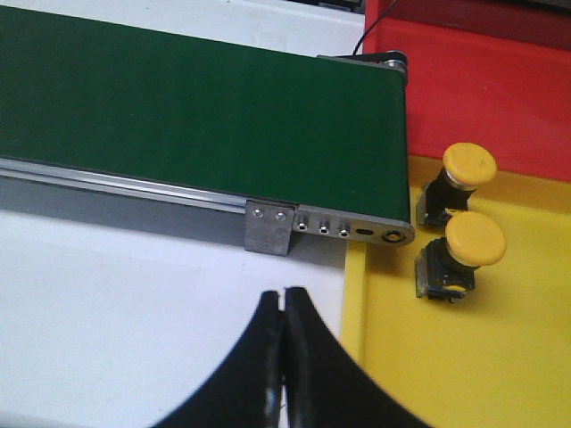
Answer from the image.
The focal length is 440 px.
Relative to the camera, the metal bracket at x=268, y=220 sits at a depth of 30 cm.
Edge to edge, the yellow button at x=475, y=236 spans 4 cm.
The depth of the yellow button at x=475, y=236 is 28 cm.
